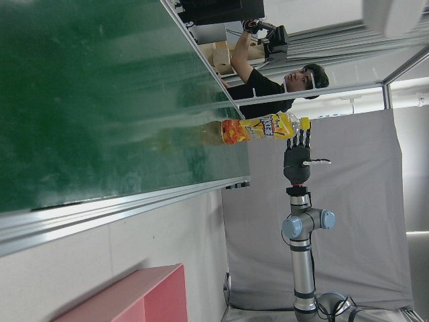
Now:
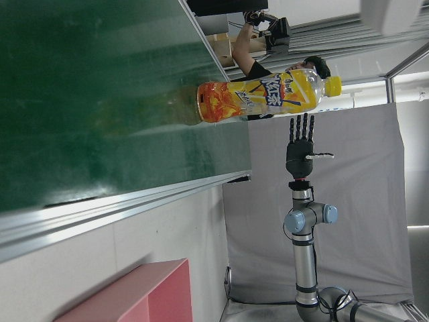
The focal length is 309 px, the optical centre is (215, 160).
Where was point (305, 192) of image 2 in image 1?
[302, 197]
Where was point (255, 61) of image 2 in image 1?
[253, 68]
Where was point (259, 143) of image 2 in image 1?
[258, 150]
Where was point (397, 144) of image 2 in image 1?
[395, 150]
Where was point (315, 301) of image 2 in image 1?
[313, 307]
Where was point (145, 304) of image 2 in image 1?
[141, 308]
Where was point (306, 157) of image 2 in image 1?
[303, 163]
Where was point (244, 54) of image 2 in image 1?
[243, 62]
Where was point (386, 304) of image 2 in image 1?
[386, 310]
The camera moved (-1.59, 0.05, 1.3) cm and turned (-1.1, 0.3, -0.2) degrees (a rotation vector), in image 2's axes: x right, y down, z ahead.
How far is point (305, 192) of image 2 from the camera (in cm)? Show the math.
Same point in image 1: (302, 197)
Lens distortion: small
Corrected for the turn = (302, 197) rotated by (1.1, -0.3, 0.2) degrees = (300, 191)
Parallax in x = 300 − 305 = -5 px, too small to triangulate
Depth ≈ 127.9 cm
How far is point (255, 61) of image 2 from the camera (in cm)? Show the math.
Same point in image 1: (253, 68)
Lens distortion: small
Corrected for the turn = (253, 68) rotated by (1.1, -0.3, 0.2) degrees = (252, 62)
Parallax in x = 252 − 255 = -3 px, too small to triangulate
Depth ≈ 192.2 cm
